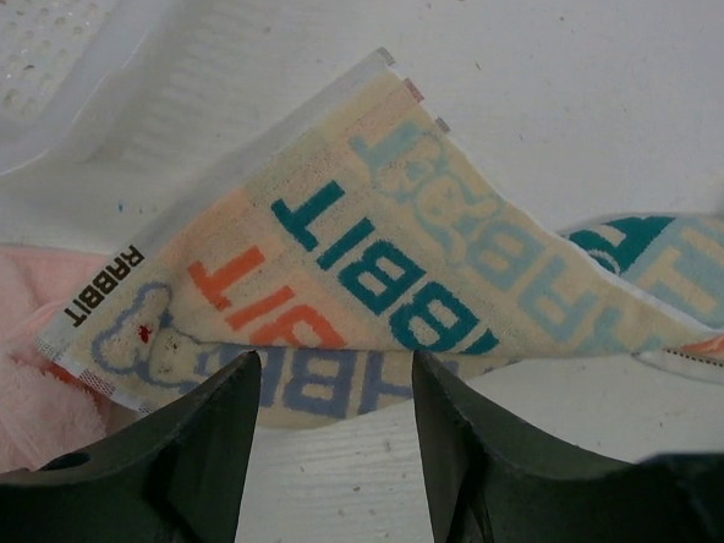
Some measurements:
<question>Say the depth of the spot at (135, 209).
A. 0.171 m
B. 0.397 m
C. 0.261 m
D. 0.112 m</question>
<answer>C</answer>
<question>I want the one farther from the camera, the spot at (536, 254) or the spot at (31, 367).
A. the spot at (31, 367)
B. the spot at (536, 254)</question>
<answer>B</answer>
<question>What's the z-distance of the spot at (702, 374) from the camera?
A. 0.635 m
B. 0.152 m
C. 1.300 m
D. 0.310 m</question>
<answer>D</answer>
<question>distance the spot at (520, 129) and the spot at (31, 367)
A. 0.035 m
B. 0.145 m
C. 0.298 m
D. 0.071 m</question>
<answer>C</answer>
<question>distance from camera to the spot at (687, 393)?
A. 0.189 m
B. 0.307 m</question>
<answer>B</answer>
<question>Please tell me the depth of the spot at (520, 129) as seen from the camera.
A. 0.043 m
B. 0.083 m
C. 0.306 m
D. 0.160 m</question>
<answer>C</answer>
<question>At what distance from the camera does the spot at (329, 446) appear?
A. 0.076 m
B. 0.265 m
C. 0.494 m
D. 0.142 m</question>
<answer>B</answer>
